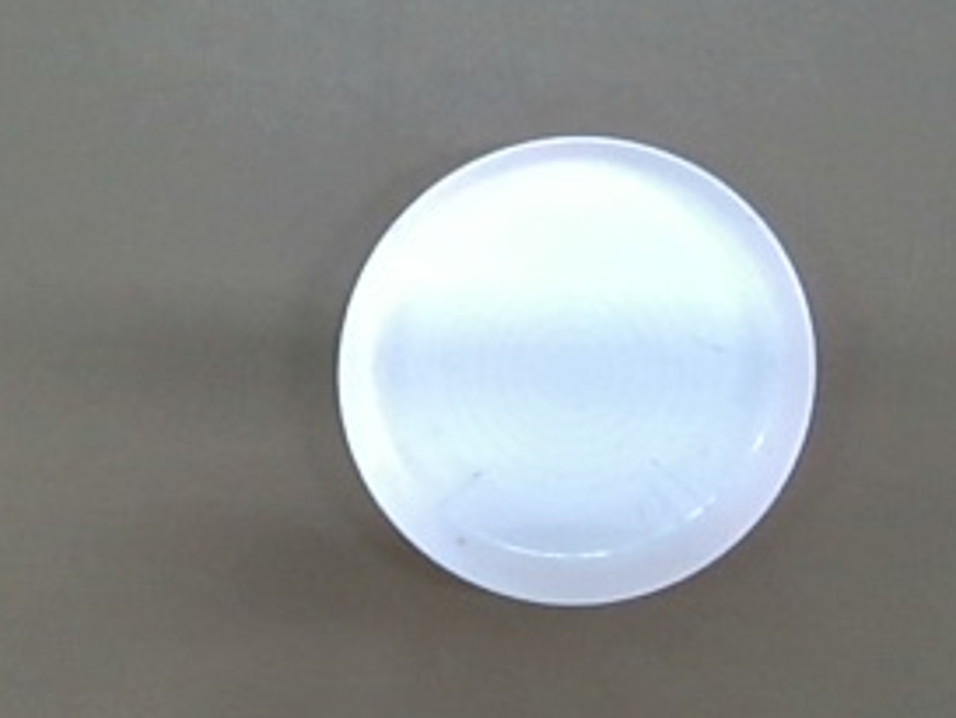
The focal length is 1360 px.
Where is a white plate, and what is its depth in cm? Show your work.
Location: (576, 341)
Edges: (409, 539), (743, 205)
Size in pixels = √((743 − 409)² + (539 − 205)²) = 472 px
True size ≈ 18.5 cm
Distance = focal length × true size / size in pixels = 1360 × 18.5 / 472 = 53.3 cm
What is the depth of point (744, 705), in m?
0.560
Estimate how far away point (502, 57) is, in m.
0.519
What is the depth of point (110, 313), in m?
0.537
